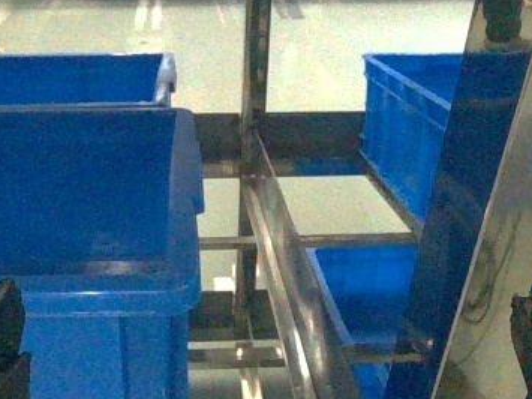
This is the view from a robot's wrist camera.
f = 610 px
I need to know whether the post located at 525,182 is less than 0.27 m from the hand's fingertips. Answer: Yes.
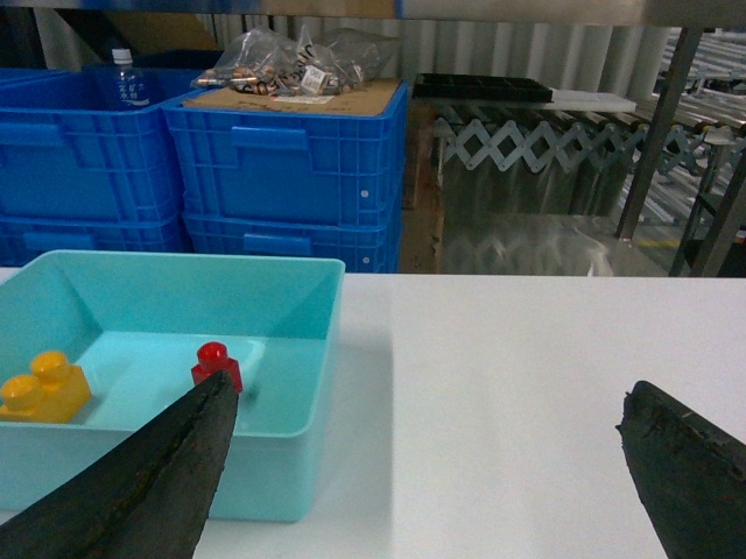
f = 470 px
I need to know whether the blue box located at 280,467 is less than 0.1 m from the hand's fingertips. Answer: No.
